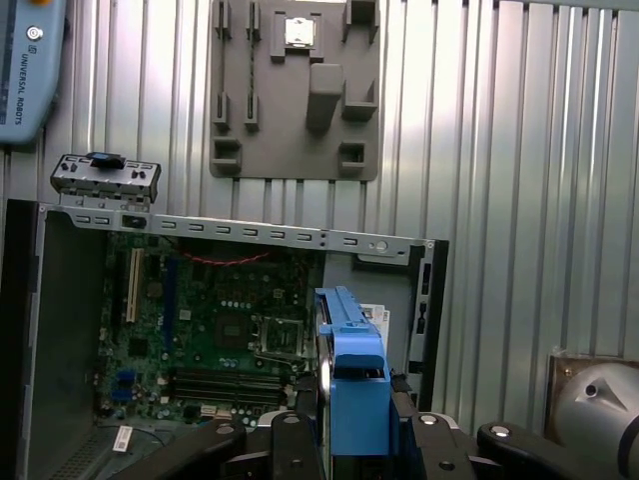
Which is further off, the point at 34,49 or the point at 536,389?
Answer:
point at 536,389
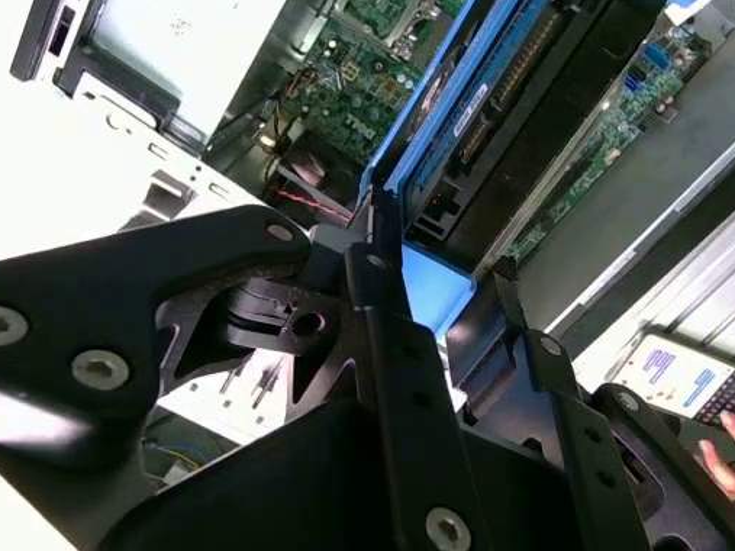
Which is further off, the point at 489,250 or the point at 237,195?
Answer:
point at 237,195
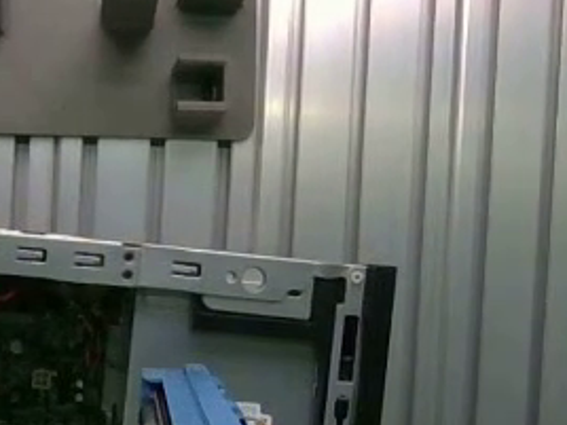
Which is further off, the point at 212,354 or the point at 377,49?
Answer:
point at 377,49
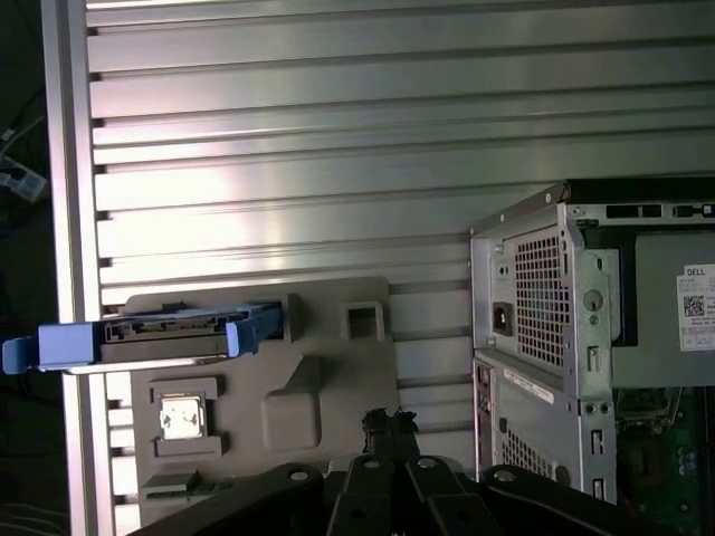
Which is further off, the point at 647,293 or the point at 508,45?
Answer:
point at 508,45
